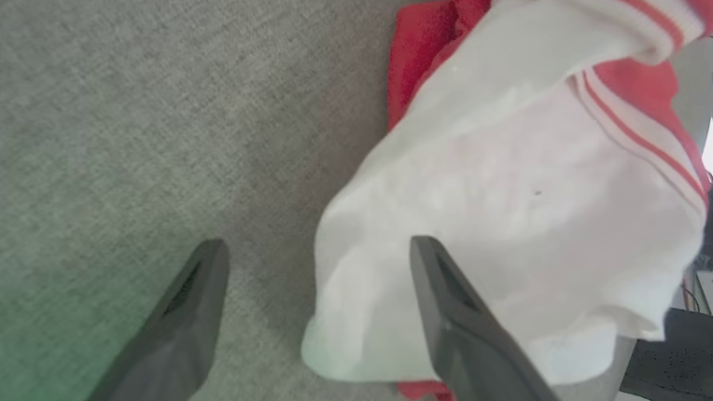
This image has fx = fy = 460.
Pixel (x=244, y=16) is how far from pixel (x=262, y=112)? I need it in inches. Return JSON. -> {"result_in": 1}
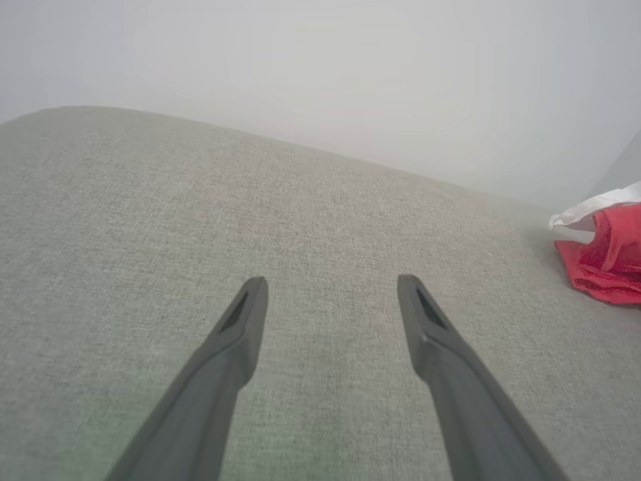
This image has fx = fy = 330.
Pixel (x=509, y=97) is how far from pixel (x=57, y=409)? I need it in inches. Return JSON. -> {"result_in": 26}
